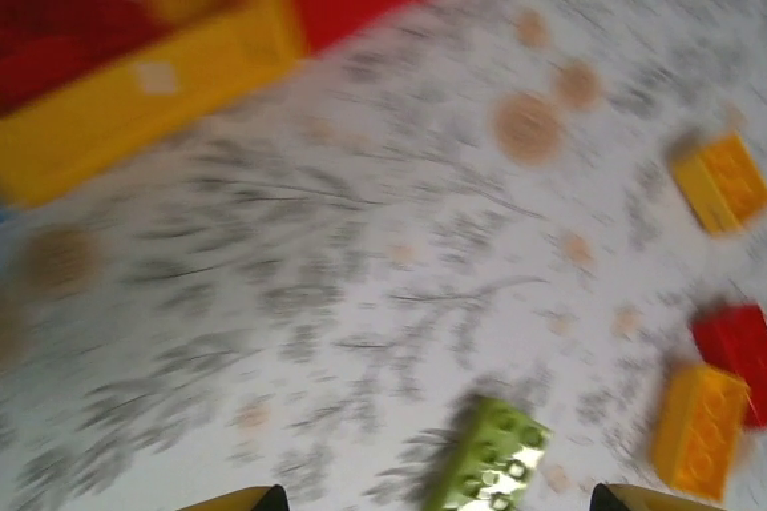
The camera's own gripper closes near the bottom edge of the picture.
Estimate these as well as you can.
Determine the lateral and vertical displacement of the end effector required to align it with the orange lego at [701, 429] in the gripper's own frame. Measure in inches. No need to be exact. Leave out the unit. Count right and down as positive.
(5, 4)
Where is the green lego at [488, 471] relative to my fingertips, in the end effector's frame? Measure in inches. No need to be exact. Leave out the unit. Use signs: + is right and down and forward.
(1, 3, 4)
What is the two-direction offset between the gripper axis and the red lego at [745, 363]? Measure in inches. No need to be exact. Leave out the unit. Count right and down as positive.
(6, 3)
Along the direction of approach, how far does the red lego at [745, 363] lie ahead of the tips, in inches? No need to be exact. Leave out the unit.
6
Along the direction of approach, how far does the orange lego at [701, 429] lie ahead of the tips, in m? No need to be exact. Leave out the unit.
0.14
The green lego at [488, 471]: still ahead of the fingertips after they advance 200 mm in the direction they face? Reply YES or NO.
NO
